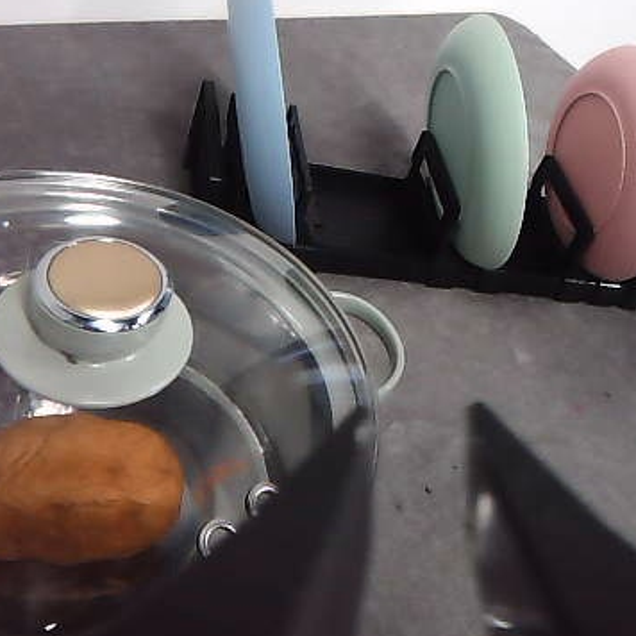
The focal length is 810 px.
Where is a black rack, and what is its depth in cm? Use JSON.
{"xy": [365, 224], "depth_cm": 68.1}
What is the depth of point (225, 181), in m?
0.55
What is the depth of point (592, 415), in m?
0.62
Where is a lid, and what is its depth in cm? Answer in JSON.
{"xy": [222, 349], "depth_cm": 44.2}
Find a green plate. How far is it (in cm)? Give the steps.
Location: (476, 109)
Edge pixels: (464, 20), (495, 266)
Apparent size = sqrt((495 - 464)^2 + (266 - 20)^2) = 248 px
Actual size: about 19.0 cm
Distance = focal length * actual size / apparent size = 810 * 19.0 / 248 = 62.1 cm
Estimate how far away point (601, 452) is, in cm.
59.7
